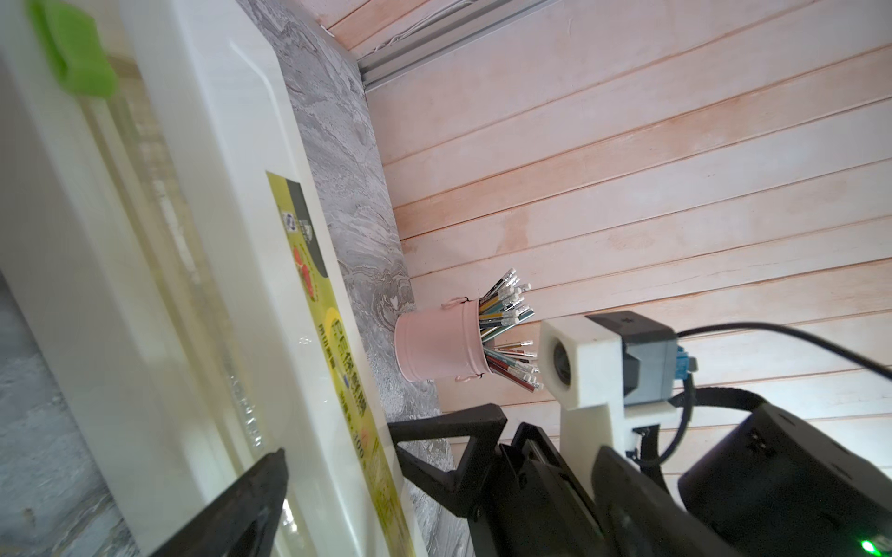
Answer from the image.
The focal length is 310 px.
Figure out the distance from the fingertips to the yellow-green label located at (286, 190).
4.3 in.
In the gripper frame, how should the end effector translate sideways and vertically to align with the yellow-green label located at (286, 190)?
2.4 in to the left and 2.5 in up.
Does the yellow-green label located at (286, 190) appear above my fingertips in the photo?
Yes.
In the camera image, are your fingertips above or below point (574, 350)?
Below.
